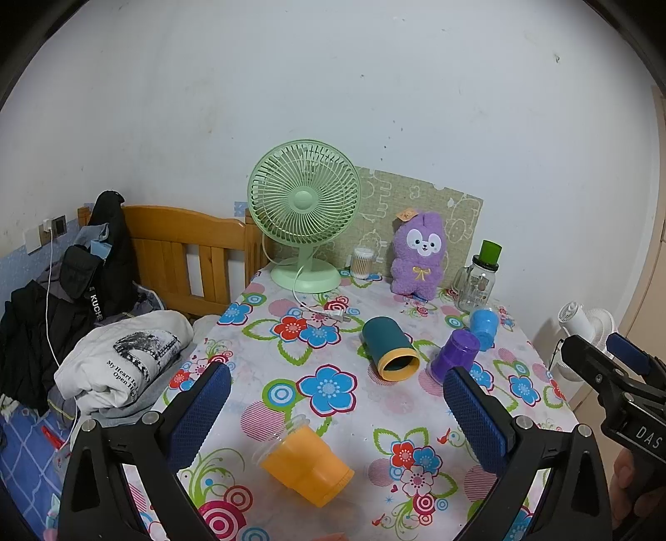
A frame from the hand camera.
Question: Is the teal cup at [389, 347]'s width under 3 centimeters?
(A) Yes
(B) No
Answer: B

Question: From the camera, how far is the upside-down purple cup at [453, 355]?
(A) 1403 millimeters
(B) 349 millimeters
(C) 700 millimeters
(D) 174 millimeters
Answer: B

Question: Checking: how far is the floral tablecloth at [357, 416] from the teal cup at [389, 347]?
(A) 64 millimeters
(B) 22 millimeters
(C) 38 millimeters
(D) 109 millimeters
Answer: D

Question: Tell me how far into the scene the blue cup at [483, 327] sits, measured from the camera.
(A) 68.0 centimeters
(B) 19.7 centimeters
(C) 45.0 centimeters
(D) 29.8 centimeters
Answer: C

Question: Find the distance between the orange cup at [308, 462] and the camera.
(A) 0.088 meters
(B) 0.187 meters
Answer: B

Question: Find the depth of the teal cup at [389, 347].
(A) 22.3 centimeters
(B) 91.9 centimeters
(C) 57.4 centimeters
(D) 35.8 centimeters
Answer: D

